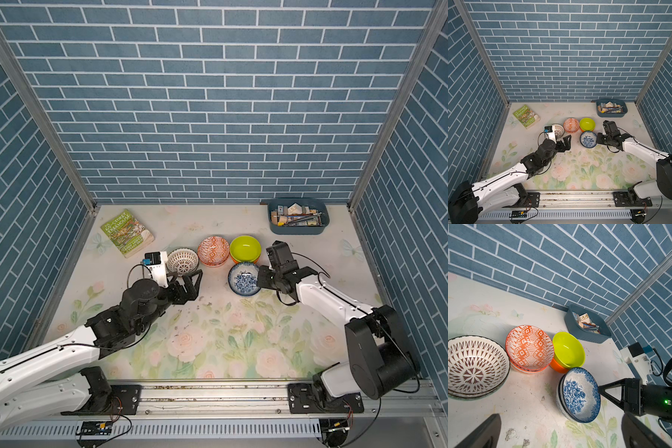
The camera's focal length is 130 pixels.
[request] Horizontal alignment with the orange bowl seen at x=557, y=367 requires moving which way, left or right?
[reply] Left!
[request] find the forward offset of the orange bowl seen at x=557, y=367 from the fingertips along the gripper's axis
A rough figure will do.
[reply] 22 centimetres forward.
